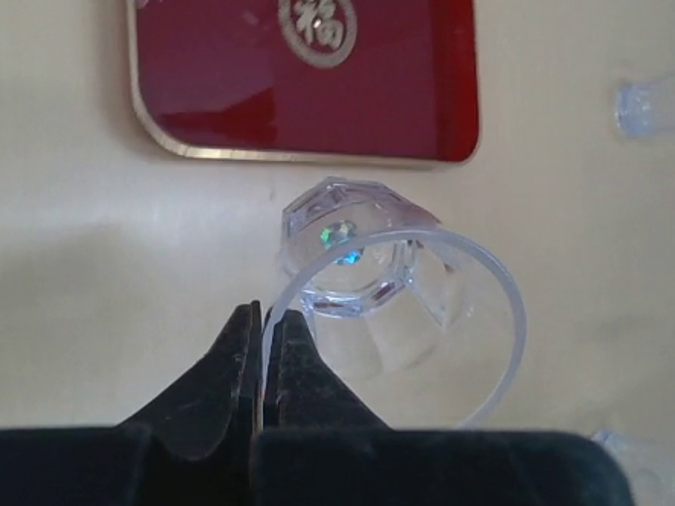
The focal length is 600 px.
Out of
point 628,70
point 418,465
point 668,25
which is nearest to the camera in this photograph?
point 418,465

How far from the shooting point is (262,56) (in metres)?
0.32

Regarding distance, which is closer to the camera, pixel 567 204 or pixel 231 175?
pixel 231 175

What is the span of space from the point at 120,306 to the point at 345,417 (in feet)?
0.70

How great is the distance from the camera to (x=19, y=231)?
0.793 feet

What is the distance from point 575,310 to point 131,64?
1.322ft

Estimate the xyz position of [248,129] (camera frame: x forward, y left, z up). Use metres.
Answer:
(0.310, 0.047, 0.065)

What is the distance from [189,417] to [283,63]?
10.88 inches

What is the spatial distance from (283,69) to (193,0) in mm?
59

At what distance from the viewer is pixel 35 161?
24.6 centimetres

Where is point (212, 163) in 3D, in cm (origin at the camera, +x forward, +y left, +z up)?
(30.0, 6.4, 4.6)

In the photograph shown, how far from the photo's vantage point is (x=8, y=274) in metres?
0.24

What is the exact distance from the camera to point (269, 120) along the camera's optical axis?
12.53 inches

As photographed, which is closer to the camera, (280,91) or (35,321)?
(35,321)

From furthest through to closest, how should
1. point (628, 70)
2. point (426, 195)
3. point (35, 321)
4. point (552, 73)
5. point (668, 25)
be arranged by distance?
point (668, 25), point (628, 70), point (552, 73), point (426, 195), point (35, 321)

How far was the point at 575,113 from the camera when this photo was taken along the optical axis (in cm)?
51.3

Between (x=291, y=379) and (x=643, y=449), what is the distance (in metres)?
0.59

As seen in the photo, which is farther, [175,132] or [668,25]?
[668,25]

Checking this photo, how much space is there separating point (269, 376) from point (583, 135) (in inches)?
19.36

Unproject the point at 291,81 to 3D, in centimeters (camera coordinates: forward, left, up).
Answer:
(32.8, 2.6, 9.5)

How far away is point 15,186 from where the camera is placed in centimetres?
24.1

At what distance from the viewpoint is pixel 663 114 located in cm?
54.2

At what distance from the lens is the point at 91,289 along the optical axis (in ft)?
0.86
